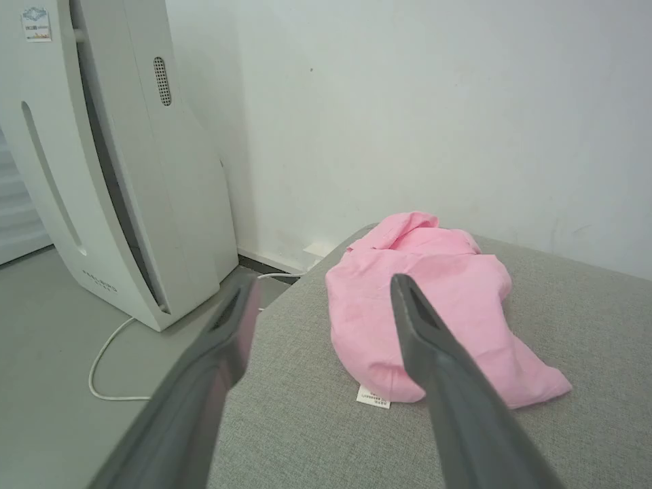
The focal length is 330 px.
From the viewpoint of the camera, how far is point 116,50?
547 millimetres

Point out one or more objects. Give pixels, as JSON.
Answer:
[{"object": "garment", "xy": [440, 305]}]

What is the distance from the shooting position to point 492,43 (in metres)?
0.509

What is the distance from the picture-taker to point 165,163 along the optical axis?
695 mm

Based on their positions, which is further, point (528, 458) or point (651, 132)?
point (651, 132)

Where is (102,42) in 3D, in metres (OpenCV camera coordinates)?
(-0.359, -0.325, 0.527)

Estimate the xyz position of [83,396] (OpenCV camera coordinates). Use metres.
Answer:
(-0.504, 0.315, 0.703)

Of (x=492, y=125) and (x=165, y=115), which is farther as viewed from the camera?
(x=165, y=115)

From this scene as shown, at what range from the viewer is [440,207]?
2.216 ft

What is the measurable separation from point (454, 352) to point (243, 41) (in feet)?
2.821

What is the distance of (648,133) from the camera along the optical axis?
1.480 feet

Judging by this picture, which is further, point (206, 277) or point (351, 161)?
point (206, 277)

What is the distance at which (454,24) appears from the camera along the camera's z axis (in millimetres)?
525

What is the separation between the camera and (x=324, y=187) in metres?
0.814

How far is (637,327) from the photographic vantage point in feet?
1.018

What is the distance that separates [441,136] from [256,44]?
45.9cm

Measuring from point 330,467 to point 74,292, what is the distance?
1.080 meters

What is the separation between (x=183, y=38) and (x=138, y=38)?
313mm
